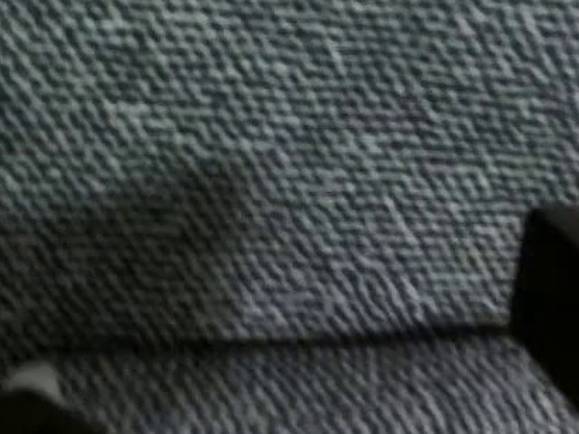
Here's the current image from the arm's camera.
Of the surface at 11,213 and the surface at 572,92, the more distant from the viewpoint is the surface at 572,92.
The straight-line distance between the surface at 42,307 and the surface at 271,333 is 2.0 in.
From where the picture was taken, the surface at 42,307 is about 8.3 in away.
Looking through the camera, the surface at 351,214 is about 9.2 in away.
